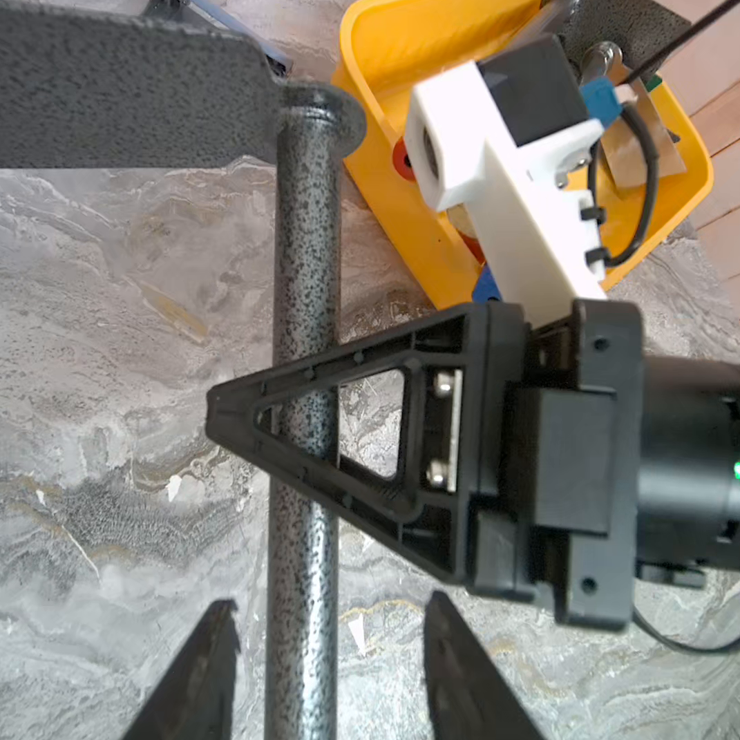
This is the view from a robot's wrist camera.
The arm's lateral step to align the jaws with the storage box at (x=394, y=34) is 4.8 centimetres to the right.
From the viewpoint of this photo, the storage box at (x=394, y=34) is 34.6 centimetres away.
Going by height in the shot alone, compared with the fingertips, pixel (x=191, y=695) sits lower.
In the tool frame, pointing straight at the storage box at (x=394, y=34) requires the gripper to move up.
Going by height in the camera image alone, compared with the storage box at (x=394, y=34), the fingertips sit lower.
